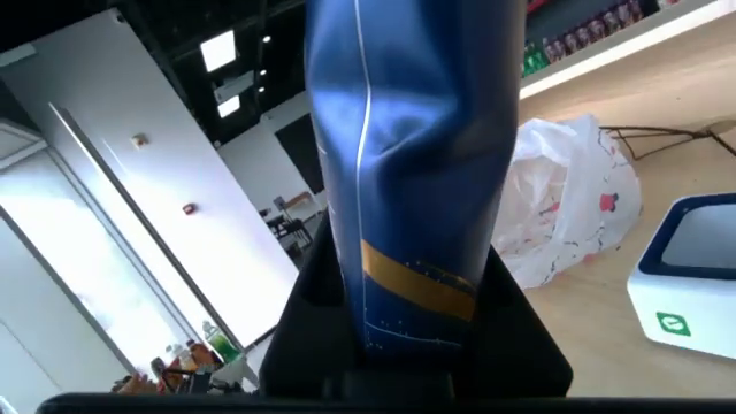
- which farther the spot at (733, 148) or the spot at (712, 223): the spot at (733, 148)
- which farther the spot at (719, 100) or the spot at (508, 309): the spot at (719, 100)
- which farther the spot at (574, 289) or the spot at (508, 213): the spot at (508, 213)
